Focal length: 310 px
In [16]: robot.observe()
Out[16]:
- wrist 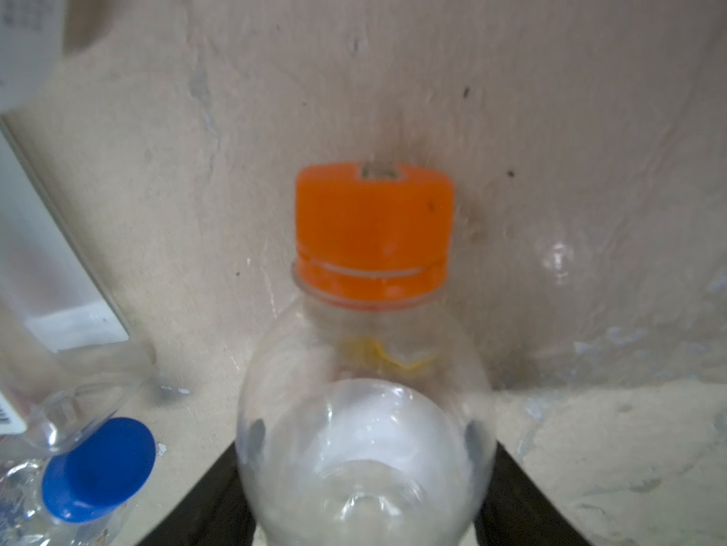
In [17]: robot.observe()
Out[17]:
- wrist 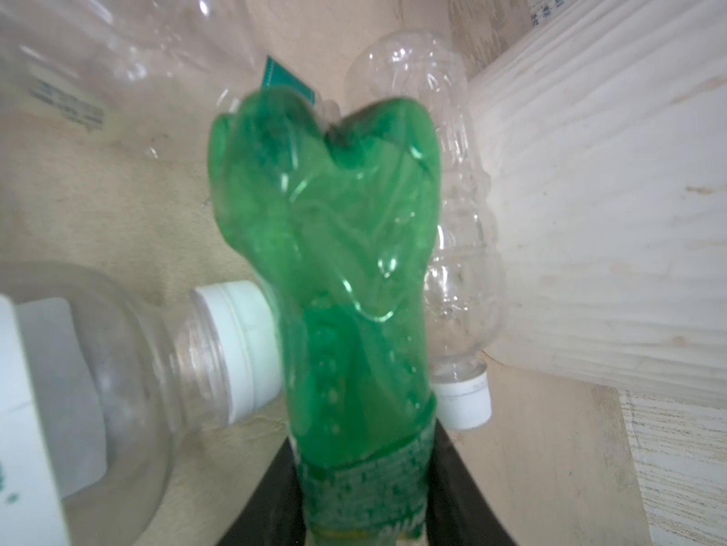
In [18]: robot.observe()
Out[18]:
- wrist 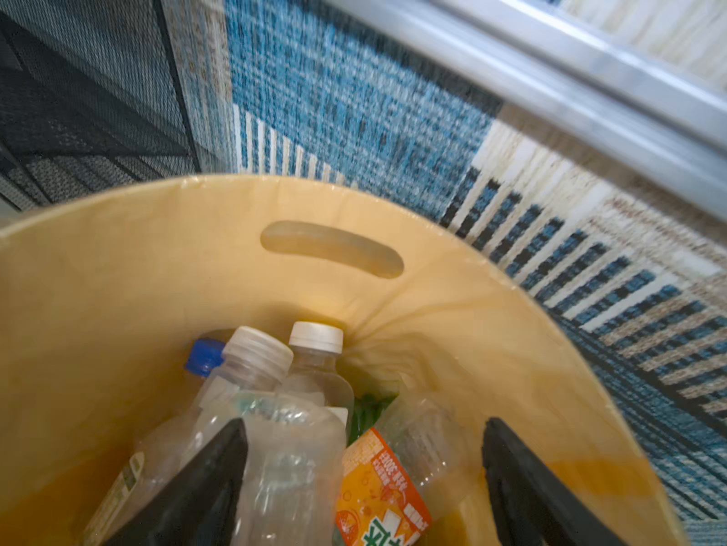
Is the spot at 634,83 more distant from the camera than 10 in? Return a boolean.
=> false
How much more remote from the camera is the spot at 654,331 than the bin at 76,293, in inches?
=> about 3.0 in
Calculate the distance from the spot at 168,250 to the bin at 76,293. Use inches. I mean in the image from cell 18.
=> about 1.4 in
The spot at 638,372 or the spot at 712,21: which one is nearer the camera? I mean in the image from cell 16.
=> the spot at 712,21
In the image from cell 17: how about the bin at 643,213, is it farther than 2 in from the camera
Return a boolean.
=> true
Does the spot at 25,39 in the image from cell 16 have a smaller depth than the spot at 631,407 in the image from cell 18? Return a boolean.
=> true
